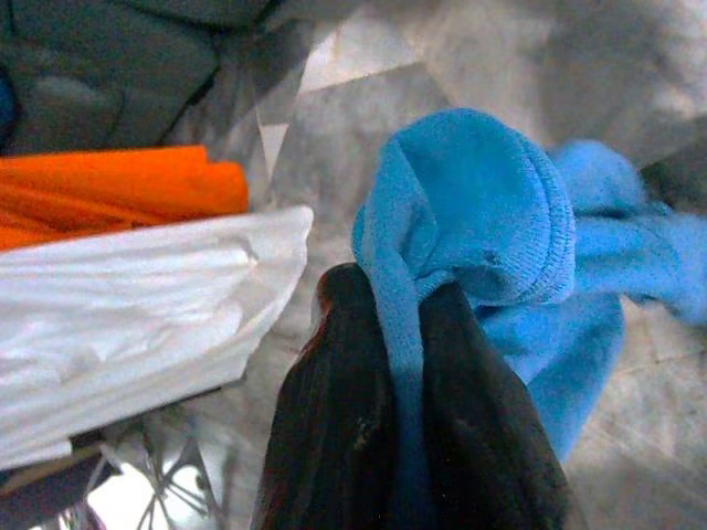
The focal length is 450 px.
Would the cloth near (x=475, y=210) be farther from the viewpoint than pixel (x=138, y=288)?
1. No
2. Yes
1

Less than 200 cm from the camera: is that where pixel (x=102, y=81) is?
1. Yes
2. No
1

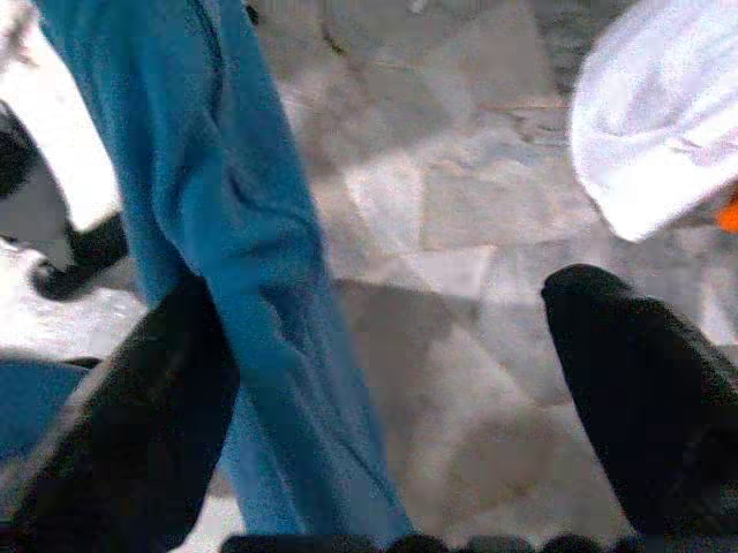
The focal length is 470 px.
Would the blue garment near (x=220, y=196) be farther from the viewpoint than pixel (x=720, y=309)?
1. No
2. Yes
1

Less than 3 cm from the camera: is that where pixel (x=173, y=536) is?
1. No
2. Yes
1

